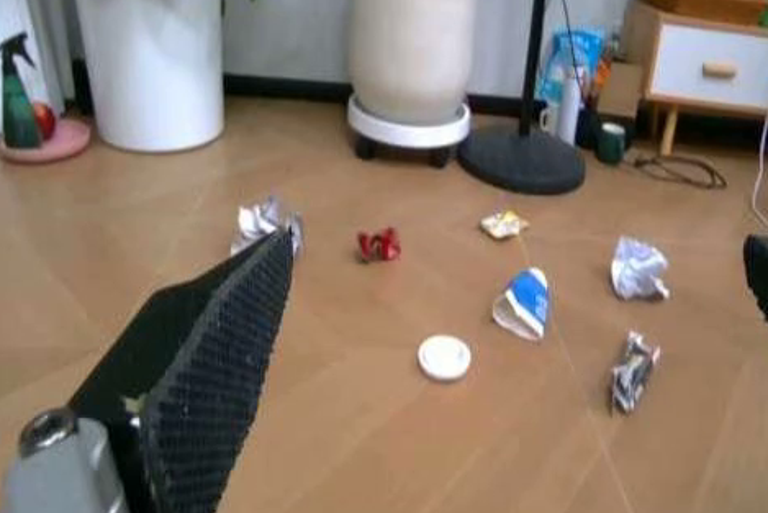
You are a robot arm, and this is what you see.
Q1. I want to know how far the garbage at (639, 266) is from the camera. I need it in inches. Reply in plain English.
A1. The estimated depth of the garbage at (639, 266) from the camera is 46.2 inches.

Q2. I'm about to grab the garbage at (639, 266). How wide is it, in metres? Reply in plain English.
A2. For the garbage at (639, 266), the width is 0.119 metres.

